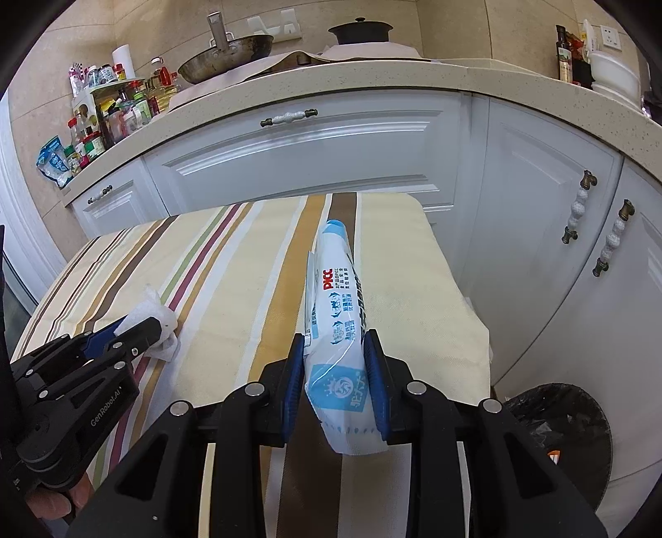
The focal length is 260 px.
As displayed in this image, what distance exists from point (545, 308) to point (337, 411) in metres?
0.47

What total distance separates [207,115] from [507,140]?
2.002 feet

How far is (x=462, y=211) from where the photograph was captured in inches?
24.34

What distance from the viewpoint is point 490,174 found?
1.496ft

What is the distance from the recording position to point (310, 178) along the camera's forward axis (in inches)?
21.49

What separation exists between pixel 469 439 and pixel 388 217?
22.1 cm

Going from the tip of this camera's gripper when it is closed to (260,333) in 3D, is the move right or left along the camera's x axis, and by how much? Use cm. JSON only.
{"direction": "left", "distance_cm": 5.2}

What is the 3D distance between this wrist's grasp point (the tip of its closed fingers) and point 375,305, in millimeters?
54

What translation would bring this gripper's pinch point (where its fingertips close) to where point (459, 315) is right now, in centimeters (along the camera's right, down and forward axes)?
(8.4, -1.2, 2.8)

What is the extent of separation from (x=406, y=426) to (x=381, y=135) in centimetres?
55.9

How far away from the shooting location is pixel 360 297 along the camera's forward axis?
12.2cm

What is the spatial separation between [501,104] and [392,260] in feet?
1.46

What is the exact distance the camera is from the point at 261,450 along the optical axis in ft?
0.36

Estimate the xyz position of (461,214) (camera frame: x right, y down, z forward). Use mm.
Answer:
(353, -176, 626)

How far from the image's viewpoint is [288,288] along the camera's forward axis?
0.20m

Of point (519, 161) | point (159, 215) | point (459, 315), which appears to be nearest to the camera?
point (459, 315)

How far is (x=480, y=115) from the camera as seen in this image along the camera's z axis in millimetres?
410

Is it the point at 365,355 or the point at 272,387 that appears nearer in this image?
the point at 272,387

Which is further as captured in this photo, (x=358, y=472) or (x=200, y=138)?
(x=200, y=138)

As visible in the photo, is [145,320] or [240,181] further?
[240,181]

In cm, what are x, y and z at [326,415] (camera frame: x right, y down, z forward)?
(-0.3, 5.2, 8.6)

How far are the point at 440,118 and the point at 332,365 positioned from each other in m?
0.59

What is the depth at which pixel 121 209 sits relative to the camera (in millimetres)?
515

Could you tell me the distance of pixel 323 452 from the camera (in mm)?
108

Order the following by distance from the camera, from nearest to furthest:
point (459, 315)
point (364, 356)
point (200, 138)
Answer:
point (364, 356) → point (459, 315) → point (200, 138)

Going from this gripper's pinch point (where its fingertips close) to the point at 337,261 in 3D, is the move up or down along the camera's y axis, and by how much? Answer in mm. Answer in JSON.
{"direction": "up", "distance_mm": 45}

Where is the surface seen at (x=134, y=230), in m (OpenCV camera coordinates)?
(-0.375, -0.091, 0.363)
